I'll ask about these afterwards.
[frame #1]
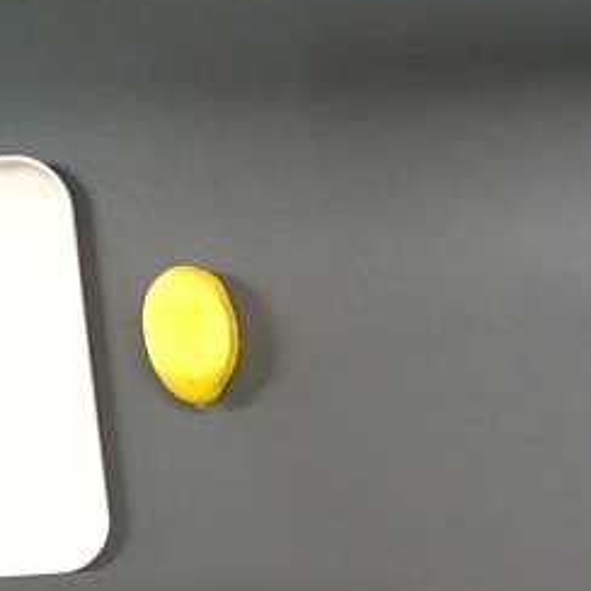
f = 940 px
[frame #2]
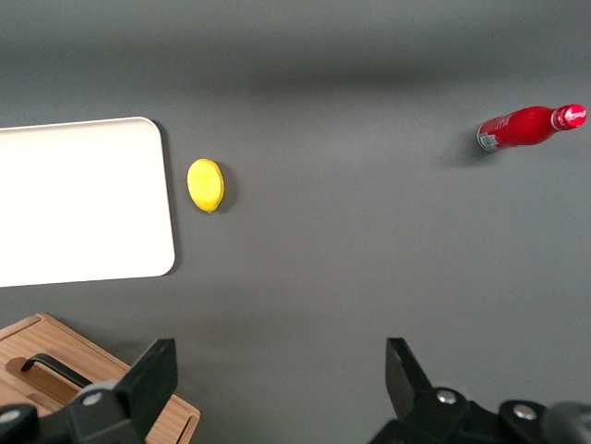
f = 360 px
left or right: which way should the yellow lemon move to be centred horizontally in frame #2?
Right.
